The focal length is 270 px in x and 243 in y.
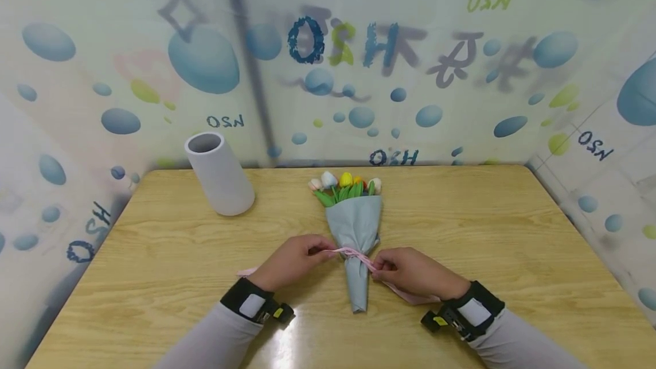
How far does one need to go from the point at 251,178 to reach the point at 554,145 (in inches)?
29.20

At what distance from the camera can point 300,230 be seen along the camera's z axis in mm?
577

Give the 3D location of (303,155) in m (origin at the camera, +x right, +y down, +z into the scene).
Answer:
(-0.064, -0.083, 0.703)

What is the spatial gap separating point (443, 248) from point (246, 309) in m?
0.391

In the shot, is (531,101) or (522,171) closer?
(531,101)

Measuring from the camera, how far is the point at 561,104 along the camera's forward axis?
0.562 m

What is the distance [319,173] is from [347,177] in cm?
8.0

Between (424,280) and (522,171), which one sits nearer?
(424,280)

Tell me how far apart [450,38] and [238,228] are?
57.6 centimetres

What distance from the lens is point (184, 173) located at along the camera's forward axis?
70.9cm

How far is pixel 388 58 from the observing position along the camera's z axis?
508mm

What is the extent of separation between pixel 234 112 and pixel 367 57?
29.8 centimetres

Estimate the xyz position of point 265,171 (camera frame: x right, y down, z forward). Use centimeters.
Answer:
(-16.2, -3.6, 70.4)

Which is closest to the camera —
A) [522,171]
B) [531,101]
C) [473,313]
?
[473,313]

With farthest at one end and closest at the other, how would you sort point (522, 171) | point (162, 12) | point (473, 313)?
1. point (522, 171)
2. point (162, 12)
3. point (473, 313)

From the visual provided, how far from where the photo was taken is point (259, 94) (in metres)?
0.550

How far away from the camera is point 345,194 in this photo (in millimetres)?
618

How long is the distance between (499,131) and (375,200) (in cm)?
32.8

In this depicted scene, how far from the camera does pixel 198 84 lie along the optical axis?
0.521 m

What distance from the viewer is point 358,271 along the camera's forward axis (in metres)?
0.482

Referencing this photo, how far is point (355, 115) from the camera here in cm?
61.7

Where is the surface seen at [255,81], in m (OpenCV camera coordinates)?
(-0.139, -0.221, 0.528)

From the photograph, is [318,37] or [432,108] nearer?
[318,37]
